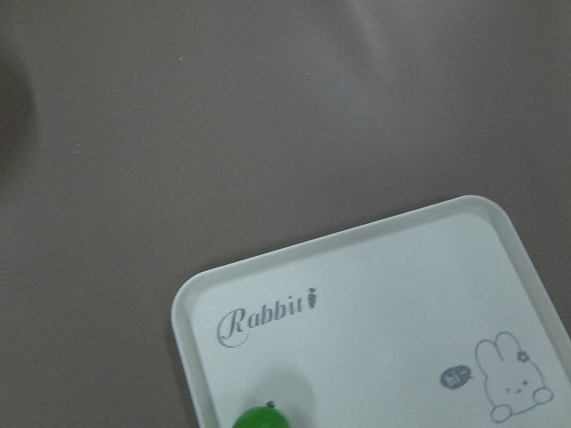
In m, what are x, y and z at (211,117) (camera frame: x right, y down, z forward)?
(-0.069, -0.092, 0.385)

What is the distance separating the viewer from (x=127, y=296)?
1.083ft

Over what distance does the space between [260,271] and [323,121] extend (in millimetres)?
156

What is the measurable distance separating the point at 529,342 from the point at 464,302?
6.4 cm

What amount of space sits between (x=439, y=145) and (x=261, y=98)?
0.177 m

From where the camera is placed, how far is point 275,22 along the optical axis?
1.393 ft

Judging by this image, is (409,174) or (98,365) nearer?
(98,365)

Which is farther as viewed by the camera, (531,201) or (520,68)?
(520,68)

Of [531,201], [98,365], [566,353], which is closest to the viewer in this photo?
[98,365]

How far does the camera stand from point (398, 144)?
398 millimetres

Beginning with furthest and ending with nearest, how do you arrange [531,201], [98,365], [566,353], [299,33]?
[299,33]
[531,201]
[566,353]
[98,365]

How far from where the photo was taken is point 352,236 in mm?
361

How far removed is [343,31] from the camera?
0.430m

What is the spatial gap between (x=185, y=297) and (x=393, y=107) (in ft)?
0.870

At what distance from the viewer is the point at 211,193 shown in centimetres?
36.3

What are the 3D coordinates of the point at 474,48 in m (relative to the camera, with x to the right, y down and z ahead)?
(0.201, -0.180, 0.443)

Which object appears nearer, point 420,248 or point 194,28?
point 420,248

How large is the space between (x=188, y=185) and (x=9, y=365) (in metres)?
0.191

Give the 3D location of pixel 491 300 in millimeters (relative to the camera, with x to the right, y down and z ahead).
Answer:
(178, 73, 360)

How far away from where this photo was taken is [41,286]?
1.068 ft

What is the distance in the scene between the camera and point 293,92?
15.84 inches

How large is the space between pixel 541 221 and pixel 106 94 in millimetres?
421

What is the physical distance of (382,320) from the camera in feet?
1.131
